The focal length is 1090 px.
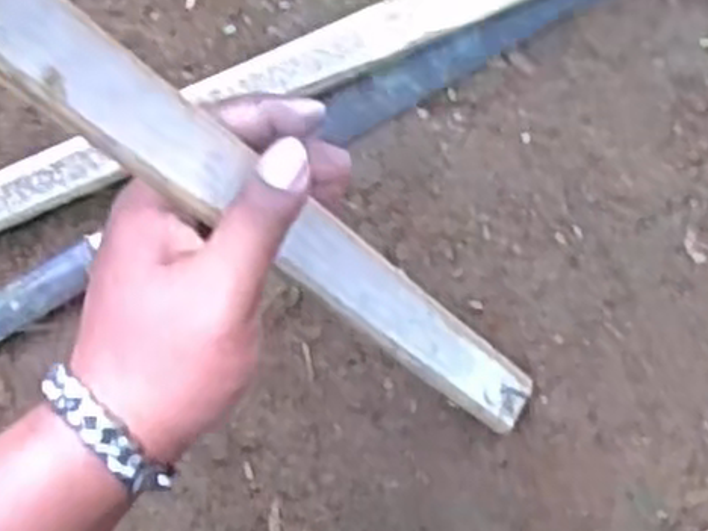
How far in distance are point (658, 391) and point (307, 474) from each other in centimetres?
18.1

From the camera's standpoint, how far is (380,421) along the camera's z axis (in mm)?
572

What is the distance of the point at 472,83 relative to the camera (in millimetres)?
573

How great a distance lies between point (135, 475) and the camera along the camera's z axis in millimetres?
364

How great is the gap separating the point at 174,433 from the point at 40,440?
0.045 m

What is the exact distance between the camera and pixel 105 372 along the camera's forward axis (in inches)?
14.24

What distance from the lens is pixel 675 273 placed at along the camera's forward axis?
0.562 metres

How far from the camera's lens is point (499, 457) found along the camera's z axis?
0.563 metres

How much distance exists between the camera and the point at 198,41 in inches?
22.76

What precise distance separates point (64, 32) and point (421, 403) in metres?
0.310

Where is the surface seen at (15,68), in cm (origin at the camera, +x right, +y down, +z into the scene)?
(-9.9, -5.8, 30.9)

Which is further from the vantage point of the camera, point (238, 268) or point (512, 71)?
point (512, 71)

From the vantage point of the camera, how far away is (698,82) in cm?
56.1

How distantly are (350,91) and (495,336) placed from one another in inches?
5.73

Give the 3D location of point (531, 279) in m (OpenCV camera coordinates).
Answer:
(0.090, 0.007, 0.569)

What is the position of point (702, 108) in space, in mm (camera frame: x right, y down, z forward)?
(174, -80, 562)

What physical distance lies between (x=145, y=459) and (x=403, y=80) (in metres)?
0.268

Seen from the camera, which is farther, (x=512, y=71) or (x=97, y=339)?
(x=512, y=71)

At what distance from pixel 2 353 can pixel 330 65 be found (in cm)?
23.3

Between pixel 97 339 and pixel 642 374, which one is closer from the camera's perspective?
pixel 97 339

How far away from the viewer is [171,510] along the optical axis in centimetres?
56.8
